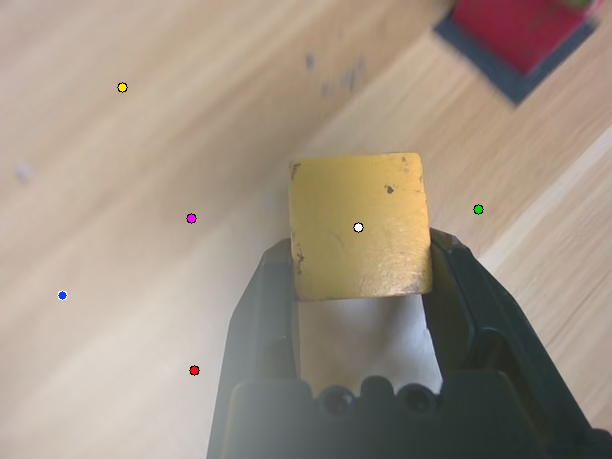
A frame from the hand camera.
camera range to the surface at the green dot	6.0 in
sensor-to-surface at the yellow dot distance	6.5 in
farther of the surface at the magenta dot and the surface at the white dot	the surface at the magenta dot
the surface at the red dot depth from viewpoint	5.6 in
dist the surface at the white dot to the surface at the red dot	3.4 in
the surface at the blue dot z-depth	5.9 in
